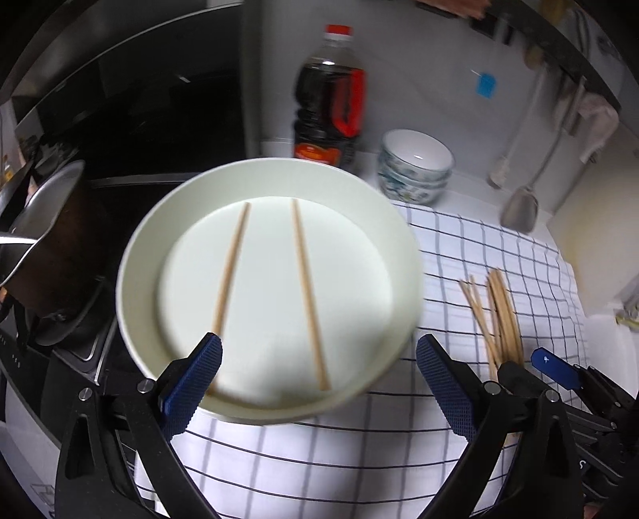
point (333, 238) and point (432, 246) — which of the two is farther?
point (432, 246)

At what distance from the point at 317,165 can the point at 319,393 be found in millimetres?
256

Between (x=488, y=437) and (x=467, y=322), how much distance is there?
272mm

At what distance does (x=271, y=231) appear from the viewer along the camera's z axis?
11.52 inches

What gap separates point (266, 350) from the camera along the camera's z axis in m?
0.212

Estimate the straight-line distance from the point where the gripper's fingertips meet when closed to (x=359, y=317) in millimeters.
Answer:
118

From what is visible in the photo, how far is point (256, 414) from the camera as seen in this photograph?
5.64 inches

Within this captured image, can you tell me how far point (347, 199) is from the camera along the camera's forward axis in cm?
30.0

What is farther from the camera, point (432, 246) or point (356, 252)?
point (432, 246)

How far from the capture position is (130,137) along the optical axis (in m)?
0.313

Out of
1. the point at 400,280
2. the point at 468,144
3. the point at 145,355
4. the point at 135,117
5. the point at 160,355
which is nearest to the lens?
the point at 145,355

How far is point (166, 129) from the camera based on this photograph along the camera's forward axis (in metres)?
0.309

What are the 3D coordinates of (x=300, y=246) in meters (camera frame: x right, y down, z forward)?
(-0.022, -0.023, 0.280)

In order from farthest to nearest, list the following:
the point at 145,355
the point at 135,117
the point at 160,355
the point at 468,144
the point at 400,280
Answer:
the point at 468,144
the point at 135,117
the point at 400,280
the point at 160,355
the point at 145,355

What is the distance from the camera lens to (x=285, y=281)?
0.256m

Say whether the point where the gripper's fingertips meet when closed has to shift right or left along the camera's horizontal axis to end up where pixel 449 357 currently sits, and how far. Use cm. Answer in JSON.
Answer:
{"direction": "right", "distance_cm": 5.3}

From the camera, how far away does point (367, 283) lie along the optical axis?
265 mm

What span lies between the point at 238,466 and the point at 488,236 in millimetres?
470

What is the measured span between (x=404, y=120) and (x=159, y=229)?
41.2 cm

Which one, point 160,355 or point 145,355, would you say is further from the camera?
point 160,355

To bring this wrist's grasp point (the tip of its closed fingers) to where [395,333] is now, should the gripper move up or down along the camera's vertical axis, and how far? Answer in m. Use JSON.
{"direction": "down", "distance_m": 0.025}

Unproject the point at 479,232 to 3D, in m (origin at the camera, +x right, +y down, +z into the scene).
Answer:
(0.267, -0.058, 0.347)

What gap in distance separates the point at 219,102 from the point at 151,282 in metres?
0.267

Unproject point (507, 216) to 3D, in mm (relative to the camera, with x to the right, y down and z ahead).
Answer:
(367, -98, 370)

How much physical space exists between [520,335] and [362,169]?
39.0 cm

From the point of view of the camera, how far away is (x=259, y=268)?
0.859 feet

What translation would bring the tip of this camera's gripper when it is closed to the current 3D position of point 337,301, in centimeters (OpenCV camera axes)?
(1.8, 0.0, 11.7)
